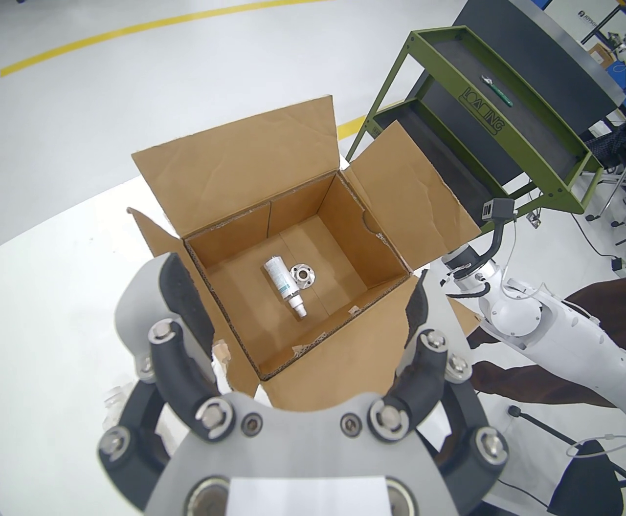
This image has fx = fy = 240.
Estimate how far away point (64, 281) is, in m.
0.459
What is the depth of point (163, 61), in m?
1.538
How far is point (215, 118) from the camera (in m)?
1.449
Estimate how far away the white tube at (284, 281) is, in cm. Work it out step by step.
Actual span ≈ 13.9 cm
Endpoints: (271, 259), (304, 316)
Apparent span = sqrt((304 - 271)^2 + (316 - 259)^2) = 66 px
Depth = focal length * actual span / apparent span = 240 * 13.9 / 66 = 50.5 cm
